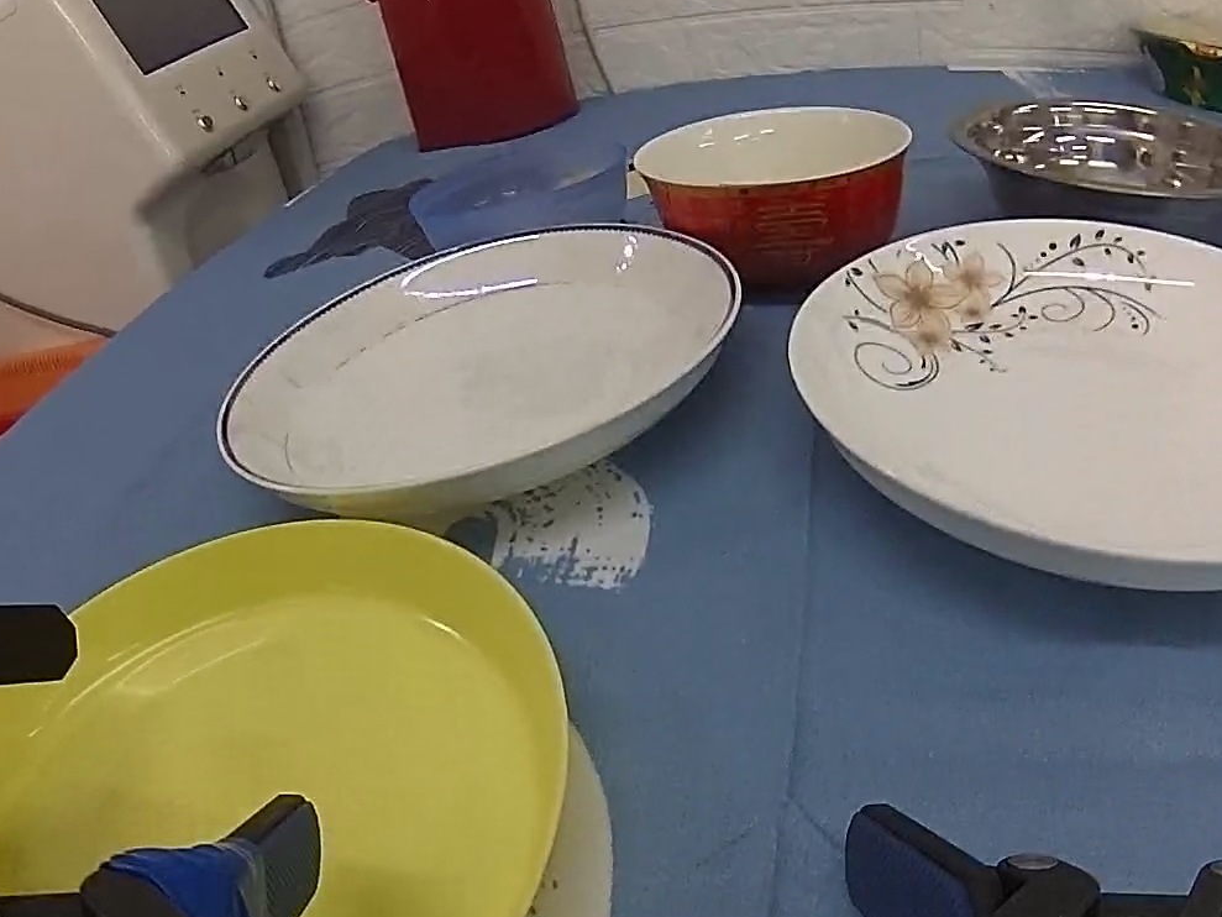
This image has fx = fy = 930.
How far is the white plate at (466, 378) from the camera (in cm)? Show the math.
Real span ≈ 17.2 cm
Opposite edges: (223, 454), (740, 291)
Apparent span = √((740 - 223)² + (454 - 291)²) = 542 px
Distance from the camera = focal length × real span / apparent span = 930 × 17.2 / 542 = 29.5 cm
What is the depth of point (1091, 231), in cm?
27.0
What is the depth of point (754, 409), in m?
0.281
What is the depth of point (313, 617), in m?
0.244
